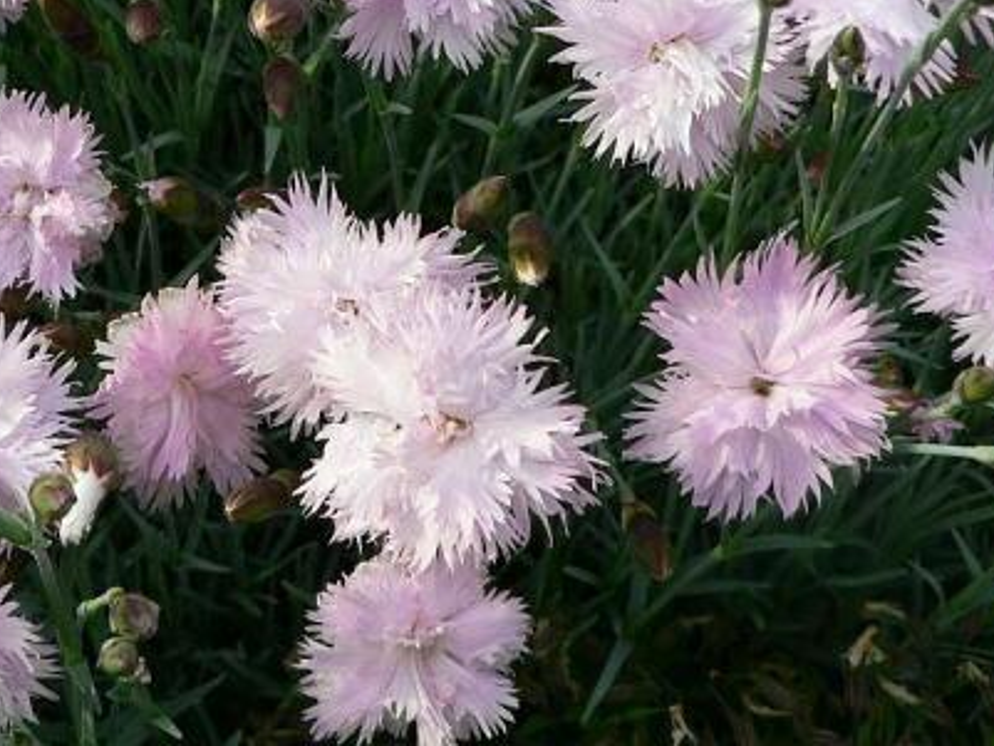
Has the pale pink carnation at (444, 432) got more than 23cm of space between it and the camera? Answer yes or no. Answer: yes
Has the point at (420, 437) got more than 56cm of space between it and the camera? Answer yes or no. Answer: no
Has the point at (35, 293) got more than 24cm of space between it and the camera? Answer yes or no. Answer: yes
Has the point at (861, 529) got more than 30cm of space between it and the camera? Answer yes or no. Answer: yes
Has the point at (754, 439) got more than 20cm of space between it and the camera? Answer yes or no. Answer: yes
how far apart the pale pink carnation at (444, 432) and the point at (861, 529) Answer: It's about 13cm.
